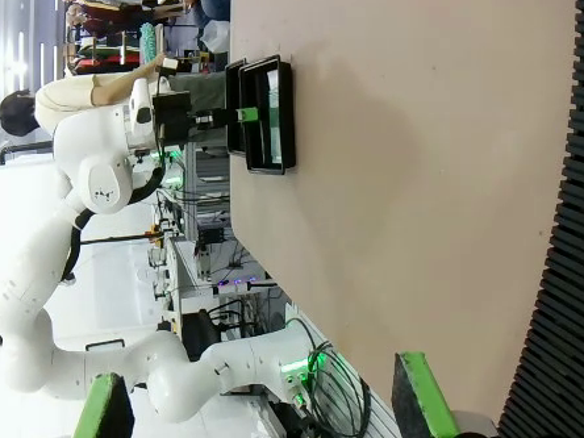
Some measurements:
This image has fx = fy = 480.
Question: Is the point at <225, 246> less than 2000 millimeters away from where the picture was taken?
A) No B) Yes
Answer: A)

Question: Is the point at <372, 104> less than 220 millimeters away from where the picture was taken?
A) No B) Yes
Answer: A)

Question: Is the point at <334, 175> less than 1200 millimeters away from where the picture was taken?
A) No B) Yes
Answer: B)

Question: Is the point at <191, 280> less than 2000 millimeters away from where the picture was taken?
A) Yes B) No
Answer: B)

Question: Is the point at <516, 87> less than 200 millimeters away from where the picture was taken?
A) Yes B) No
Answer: B)

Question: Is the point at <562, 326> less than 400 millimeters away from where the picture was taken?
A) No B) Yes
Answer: B)

